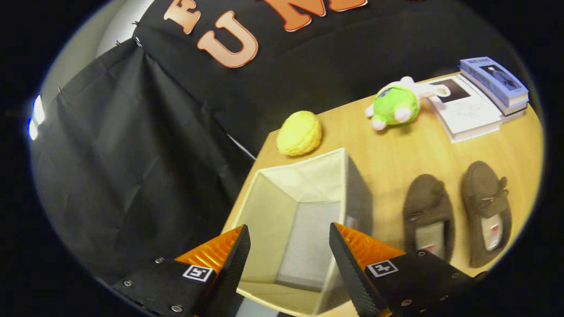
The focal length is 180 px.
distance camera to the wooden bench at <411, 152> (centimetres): 32.7
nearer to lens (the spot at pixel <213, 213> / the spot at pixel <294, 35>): spot at pixel <294, 35>
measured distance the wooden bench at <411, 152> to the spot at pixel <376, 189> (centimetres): 13.4
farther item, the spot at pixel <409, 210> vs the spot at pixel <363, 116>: spot at pixel <363, 116>
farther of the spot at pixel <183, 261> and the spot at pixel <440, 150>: spot at pixel <440, 150>
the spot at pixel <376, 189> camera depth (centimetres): 33.2
